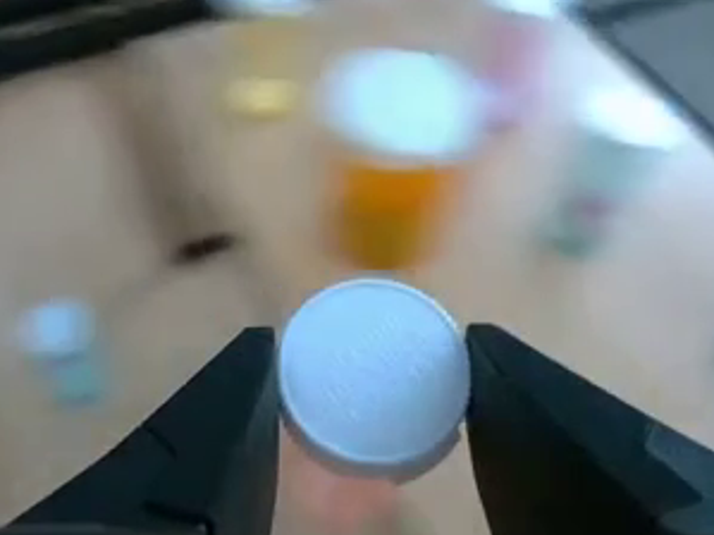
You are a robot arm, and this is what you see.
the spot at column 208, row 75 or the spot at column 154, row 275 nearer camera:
the spot at column 154, row 275
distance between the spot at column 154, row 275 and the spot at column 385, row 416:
14 in
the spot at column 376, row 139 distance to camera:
9 in
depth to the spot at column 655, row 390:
10 in
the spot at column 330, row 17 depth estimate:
14 in
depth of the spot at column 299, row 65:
13 in
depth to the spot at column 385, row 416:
4 in
